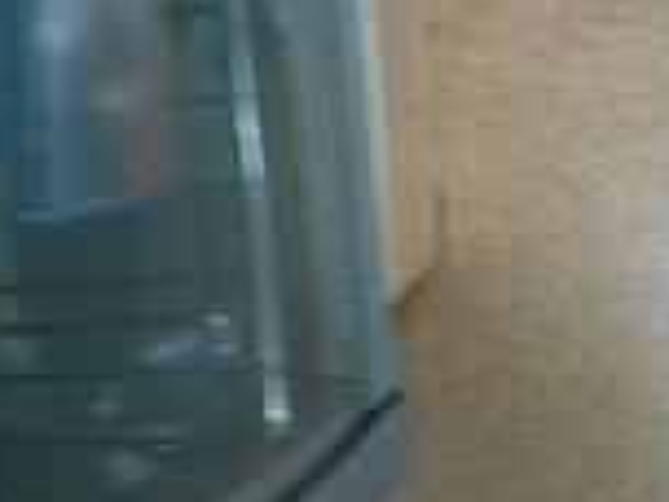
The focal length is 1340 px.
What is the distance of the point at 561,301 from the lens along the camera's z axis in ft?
1.279

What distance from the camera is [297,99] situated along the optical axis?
30.5cm

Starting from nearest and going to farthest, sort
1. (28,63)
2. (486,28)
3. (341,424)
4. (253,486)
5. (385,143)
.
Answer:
1. (28,63)
2. (253,486)
3. (341,424)
4. (385,143)
5. (486,28)

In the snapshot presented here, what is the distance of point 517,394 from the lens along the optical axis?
15.69 inches

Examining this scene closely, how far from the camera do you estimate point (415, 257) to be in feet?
1.221

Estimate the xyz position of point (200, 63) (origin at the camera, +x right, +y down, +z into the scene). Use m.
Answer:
(-0.027, -0.037, 0.266)

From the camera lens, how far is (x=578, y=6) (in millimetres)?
373

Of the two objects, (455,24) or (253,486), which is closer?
(253,486)

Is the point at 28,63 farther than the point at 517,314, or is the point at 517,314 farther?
the point at 517,314

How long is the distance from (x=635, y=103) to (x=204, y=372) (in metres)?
0.156

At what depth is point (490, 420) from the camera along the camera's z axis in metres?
0.402

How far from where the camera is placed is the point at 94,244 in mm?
288

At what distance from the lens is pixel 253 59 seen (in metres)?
0.269

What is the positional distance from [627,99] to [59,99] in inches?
10.16

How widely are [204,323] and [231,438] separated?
2.4 centimetres

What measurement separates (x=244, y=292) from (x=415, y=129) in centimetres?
11.2

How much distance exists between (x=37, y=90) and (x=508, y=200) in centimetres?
26.0

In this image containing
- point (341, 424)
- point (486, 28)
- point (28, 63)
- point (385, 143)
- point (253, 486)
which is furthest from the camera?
point (486, 28)

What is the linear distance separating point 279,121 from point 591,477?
167 millimetres

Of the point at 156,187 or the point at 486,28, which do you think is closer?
the point at 156,187

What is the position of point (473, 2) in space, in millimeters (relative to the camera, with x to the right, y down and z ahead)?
(39, -70, 380)

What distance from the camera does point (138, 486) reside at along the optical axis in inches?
10.49

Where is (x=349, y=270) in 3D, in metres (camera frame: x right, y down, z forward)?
(0.004, 0.005, 0.318)
